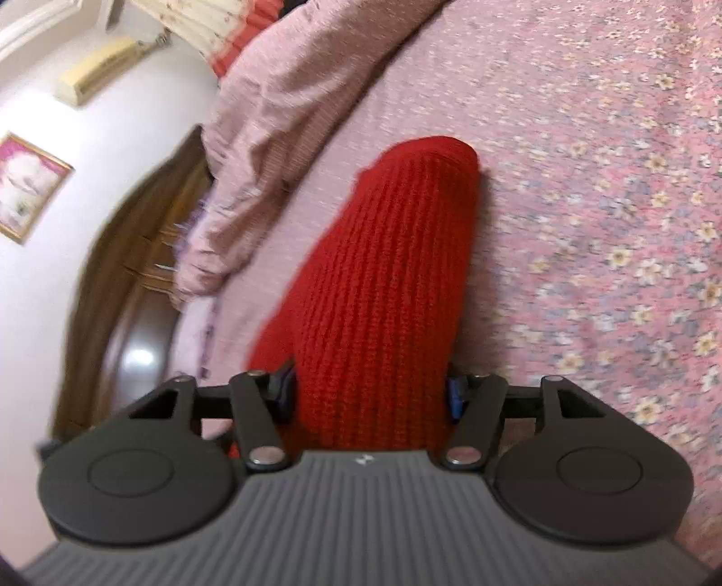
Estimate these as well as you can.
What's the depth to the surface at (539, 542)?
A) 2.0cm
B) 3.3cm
B)
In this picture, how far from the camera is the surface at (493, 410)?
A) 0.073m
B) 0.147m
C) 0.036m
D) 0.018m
A)
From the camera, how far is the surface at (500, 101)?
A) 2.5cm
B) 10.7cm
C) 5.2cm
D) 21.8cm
D)
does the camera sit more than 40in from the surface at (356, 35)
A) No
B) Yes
A)
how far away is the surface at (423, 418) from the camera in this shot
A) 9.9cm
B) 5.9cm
A)
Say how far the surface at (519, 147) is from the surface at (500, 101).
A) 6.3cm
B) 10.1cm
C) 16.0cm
A)
